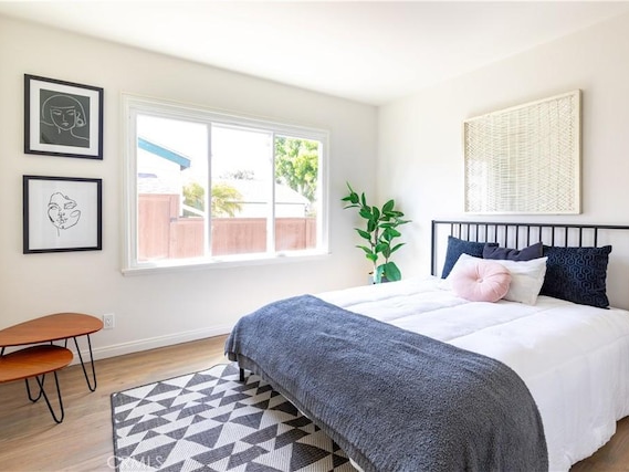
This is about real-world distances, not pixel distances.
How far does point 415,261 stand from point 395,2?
8.43 feet

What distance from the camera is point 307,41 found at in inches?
108

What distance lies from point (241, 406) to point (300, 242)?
2.10 metres

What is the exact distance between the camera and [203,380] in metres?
2.47

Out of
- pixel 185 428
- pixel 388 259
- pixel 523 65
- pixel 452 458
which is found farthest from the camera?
pixel 388 259

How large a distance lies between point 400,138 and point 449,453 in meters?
3.56

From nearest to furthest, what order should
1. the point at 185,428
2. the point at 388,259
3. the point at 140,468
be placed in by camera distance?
the point at 140,468 < the point at 185,428 < the point at 388,259

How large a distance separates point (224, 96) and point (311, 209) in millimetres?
1475

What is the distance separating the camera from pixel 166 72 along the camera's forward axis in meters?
3.06

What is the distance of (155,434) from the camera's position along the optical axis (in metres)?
1.86

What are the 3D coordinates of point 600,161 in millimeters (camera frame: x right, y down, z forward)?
(2037, -527, 2512)

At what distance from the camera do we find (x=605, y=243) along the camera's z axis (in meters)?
2.51

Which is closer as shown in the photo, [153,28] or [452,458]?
[452,458]

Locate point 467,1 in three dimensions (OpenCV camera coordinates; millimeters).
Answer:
(959, -1473, 2224)

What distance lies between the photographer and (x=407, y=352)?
5.16 ft

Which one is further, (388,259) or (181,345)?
(388,259)

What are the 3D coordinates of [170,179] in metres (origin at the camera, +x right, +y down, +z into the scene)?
(-1.28, -0.50, 3.17)

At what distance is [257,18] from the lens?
2432mm

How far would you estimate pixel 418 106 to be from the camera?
12.8 feet

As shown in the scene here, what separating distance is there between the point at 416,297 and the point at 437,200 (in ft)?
5.10

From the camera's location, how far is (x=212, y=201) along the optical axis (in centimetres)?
338

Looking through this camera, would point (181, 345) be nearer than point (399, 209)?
Yes

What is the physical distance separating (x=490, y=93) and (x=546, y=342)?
2404mm
